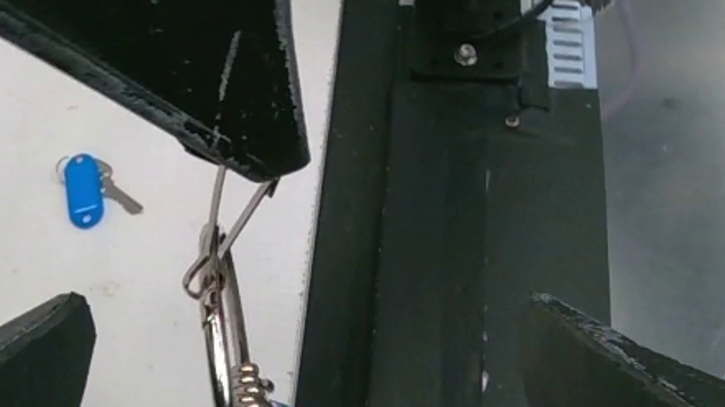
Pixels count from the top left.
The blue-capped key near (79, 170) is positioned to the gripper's left.
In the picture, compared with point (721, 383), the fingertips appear higher.
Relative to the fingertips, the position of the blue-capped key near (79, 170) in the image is higher.
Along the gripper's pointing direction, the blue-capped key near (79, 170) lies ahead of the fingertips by 22.4cm.
